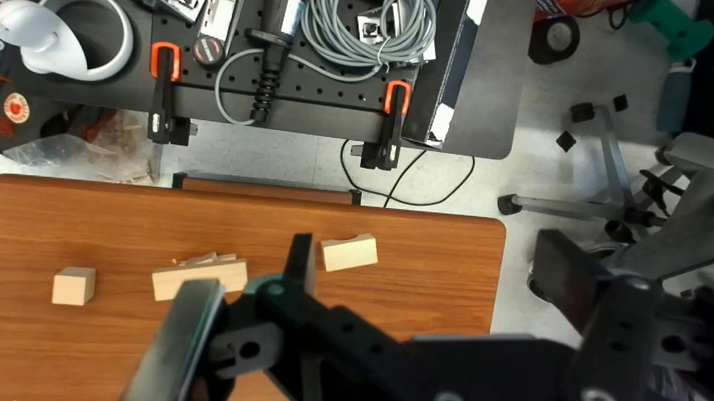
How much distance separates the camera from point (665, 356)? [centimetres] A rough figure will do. 11 cm
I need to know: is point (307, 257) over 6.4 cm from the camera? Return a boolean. true
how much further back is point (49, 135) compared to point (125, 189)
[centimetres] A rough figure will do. 50 cm
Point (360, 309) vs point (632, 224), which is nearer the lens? point (360, 309)
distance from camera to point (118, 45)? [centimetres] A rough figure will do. 45 cm
